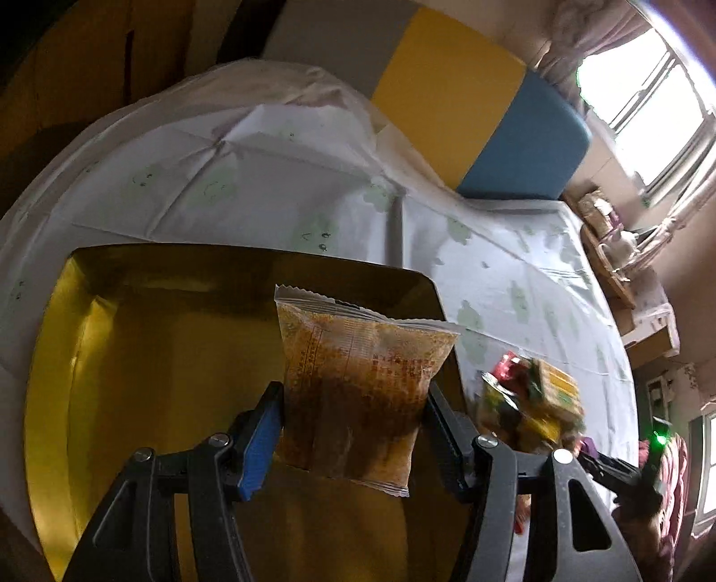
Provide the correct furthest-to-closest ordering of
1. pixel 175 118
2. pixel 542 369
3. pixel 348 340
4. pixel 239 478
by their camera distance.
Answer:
pixel 175 118 → pixel 542 369 → pixel 348 340 → pixel 239 478

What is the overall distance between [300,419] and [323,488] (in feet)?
0.250

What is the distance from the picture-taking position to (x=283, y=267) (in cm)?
15.9

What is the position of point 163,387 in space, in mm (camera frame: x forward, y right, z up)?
(136, -116, -46)

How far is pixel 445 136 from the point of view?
2.185 ft

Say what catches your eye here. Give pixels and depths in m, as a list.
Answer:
- gold tray (134, 358): 0.135 m
- translucent orange-brown snack packet (362, 384): 0.099 m

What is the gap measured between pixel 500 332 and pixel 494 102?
2.439ft

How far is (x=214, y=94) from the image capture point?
33.0 centimetres

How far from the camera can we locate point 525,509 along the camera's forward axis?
147 millimetres

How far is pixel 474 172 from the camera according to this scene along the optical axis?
29.02 inches

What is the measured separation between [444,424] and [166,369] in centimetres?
15.8

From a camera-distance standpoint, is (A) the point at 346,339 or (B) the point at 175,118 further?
(B) the point at 175,118

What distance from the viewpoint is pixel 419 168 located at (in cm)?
68.2

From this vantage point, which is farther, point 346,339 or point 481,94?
point 481,94

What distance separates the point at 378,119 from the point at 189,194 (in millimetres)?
628

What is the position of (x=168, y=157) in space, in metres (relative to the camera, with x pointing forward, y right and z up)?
(0.216, -0.200, 0.169)

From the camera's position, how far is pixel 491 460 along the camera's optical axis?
0.064 metres

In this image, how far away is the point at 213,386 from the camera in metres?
0.149
